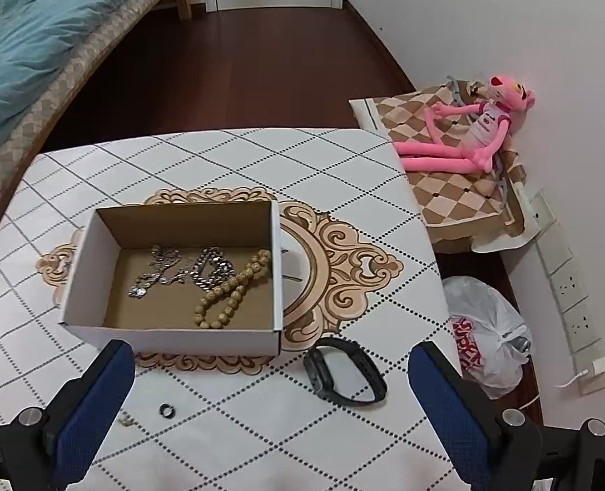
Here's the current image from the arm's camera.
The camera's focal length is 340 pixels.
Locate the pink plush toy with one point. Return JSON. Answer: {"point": [468, 131]}
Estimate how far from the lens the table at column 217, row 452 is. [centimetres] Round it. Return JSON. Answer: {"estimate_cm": 24}
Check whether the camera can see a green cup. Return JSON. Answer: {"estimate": false}
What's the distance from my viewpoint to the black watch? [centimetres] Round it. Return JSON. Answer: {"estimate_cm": 29}
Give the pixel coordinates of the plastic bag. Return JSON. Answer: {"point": [489, 336]}
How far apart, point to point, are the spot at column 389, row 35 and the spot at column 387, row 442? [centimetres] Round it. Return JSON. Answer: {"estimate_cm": 167}
